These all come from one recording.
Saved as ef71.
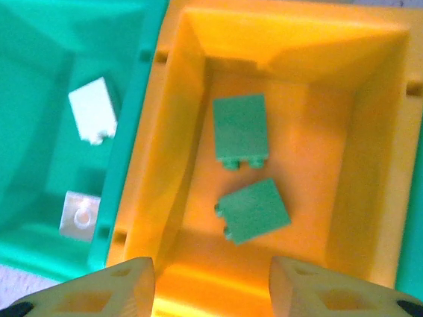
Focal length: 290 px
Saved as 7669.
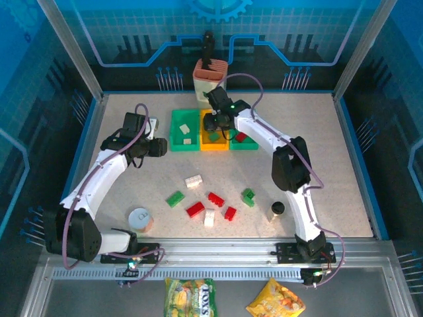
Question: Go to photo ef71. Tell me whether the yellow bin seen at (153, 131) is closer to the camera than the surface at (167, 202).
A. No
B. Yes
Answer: B

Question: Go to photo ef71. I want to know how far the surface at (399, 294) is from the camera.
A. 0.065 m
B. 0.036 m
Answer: A

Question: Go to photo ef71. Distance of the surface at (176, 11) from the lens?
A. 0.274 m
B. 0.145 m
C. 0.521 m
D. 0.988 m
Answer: B

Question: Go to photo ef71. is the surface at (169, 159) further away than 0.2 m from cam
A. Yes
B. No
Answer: B

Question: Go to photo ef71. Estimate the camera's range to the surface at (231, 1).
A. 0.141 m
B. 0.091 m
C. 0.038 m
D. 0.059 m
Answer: A

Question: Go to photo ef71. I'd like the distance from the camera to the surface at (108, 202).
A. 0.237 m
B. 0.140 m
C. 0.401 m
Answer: B

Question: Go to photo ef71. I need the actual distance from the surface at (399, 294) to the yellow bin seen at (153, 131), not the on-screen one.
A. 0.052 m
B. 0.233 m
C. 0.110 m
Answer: C

